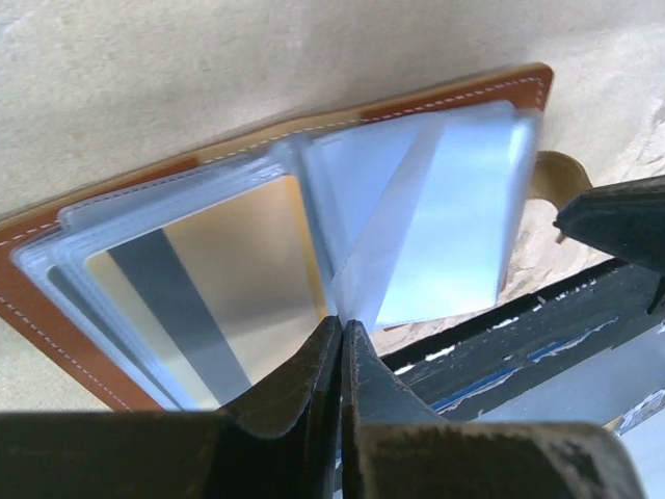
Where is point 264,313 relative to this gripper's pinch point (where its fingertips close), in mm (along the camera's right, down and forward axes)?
(-25, -5, -4)

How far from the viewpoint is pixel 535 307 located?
0.257 m

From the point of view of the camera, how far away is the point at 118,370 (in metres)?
0.140

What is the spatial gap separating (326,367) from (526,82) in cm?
10.8

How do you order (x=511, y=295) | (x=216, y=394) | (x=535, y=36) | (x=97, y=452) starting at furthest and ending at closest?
1. (x=511, y=295)
2. (x=216, y=394)
3. (x=535, y=36)
4. (x=97, y=452)

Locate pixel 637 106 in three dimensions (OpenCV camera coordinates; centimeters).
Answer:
(12.9, -6.1, 17.8)

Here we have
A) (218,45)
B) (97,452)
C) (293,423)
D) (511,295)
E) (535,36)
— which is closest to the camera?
(97,452)

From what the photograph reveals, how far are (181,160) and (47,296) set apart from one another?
4.7cm

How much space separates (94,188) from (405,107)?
0.271 feet

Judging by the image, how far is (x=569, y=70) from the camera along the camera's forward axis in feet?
0.488

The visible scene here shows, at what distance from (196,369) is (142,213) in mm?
63

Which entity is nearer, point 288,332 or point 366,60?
point 366,60

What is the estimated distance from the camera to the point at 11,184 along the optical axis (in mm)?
102

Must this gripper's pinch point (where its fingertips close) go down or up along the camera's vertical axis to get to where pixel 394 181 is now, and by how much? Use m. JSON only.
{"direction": "up", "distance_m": 0.045}

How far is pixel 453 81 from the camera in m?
0.132

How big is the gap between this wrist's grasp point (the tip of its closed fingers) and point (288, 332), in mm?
20

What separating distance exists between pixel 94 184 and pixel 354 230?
6.9 centimetres

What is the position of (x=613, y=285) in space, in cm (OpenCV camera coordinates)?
(19.1, 2.4, 28.6)

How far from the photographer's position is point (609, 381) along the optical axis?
0.442 meters

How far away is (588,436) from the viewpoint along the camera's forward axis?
0.101 ft

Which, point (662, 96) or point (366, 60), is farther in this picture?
point (662, 96)

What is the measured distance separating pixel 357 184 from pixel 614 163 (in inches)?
5.80

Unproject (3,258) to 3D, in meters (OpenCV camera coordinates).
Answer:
(-0.074, 0.002, 0.107)

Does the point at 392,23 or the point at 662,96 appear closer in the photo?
the point at 392,23

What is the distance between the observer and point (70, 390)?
0.149 metres

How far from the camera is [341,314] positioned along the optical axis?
16.0 centimetres

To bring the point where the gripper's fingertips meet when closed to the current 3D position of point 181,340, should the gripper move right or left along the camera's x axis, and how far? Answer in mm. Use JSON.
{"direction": "left", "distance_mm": 49}
